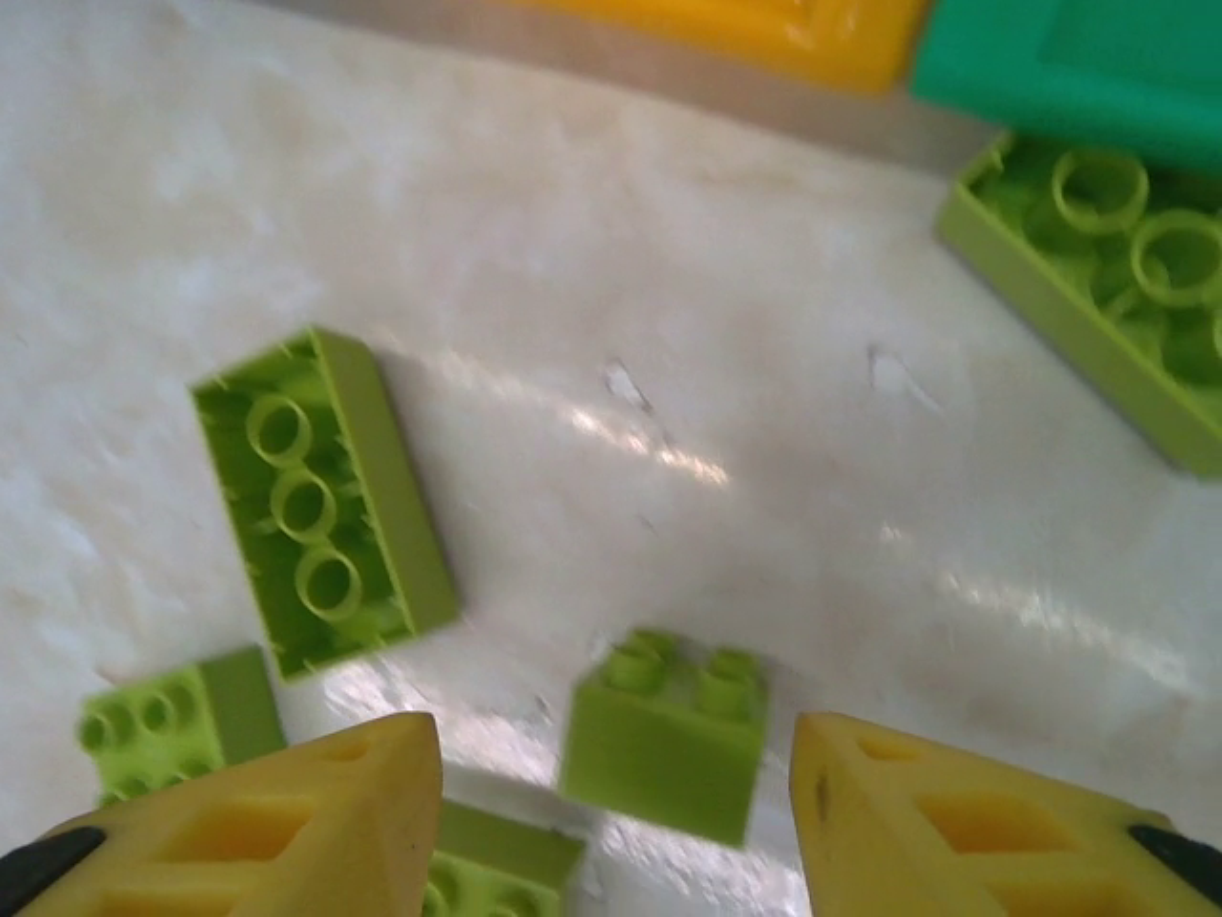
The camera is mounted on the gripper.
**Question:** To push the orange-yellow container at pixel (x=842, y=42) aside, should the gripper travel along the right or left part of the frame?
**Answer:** Right.

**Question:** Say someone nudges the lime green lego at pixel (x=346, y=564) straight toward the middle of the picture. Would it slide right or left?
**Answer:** Right.

